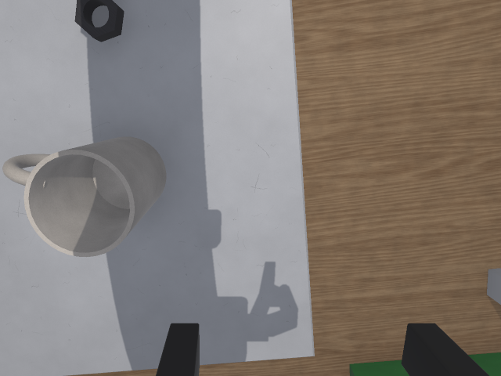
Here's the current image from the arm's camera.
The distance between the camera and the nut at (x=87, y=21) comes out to 10.3 inches.
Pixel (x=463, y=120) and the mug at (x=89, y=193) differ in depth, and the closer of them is the mug at (x=89, y=193).
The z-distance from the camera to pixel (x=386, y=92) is 47.0 inches.
